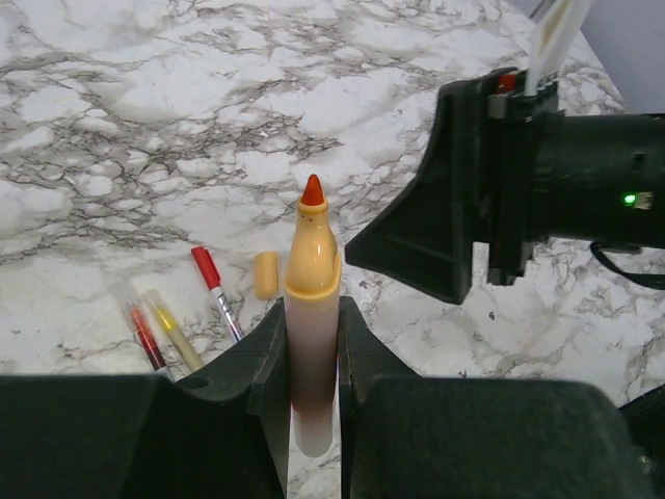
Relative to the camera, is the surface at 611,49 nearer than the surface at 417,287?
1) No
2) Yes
1
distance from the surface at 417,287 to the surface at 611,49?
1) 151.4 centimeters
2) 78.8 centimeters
2
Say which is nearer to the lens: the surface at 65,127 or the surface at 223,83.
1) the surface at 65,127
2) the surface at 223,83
1
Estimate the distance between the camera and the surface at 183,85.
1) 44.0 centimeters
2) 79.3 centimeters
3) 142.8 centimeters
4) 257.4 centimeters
1
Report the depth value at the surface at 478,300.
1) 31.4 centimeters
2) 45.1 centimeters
2
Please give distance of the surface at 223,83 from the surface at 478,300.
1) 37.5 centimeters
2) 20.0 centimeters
1
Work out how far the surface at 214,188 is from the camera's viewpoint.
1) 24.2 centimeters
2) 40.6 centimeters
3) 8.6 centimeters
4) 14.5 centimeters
2
